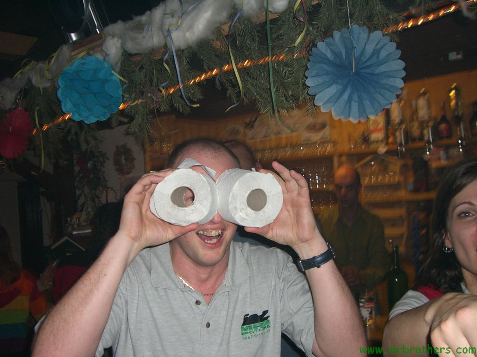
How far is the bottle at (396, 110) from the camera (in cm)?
350.0
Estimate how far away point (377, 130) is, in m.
3.56
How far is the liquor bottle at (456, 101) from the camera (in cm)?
330.0
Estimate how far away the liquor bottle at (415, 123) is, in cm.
355.0
